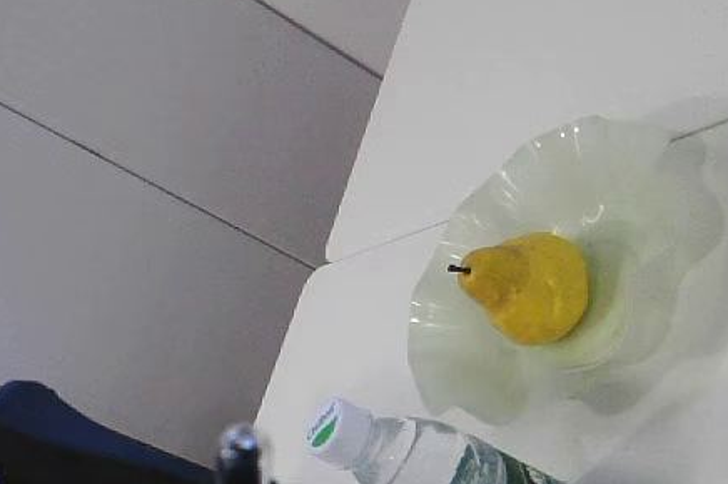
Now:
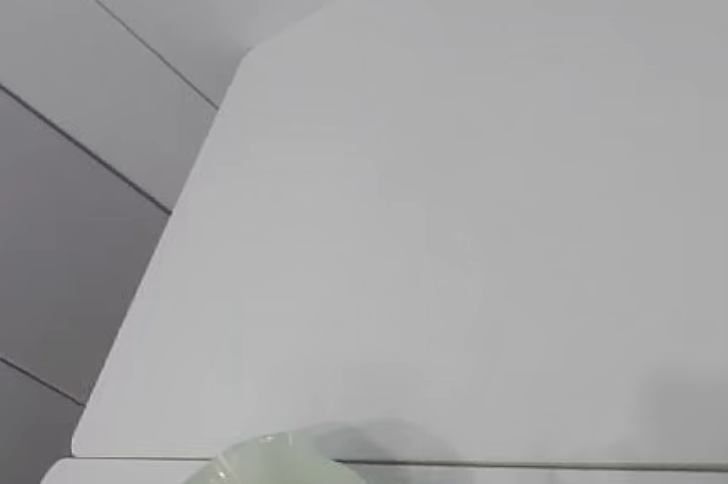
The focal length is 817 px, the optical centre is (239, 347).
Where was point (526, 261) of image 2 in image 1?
out of view
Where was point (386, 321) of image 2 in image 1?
[660, 25]
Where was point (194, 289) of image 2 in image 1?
[434, 85]
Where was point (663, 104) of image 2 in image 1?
out of view
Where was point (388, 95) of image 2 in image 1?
out of view
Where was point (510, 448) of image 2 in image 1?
out of view
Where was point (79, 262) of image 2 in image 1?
[298, 134]
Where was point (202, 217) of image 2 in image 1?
[434, 24]
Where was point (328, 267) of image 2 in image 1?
[585, 8]
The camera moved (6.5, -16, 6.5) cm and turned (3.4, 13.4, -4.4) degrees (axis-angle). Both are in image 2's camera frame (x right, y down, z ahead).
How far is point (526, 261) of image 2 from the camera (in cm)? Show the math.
In image 1: out of view, so can't triangulate
Depth ≈ 53.7 cm
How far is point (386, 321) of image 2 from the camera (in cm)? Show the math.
In image 1: (660, 25)
Lens distortion: small
Corrected for the turn = (660, 25) rotated by (-3.4, -13.4, 4.4) degrees = (454, 127)
Parallax in y = 127 - 321 = -194 px
Pixels from centre = 127 - 347 = -220 px
Depth = (focal length * move down - pixels from centre * move ahead) / parallax = (817 * (-16) - (-220) * 6.5) / (-194) = (-13072 - (-1430)) / (-194) = -11642 / (-194) = 60.0 cm
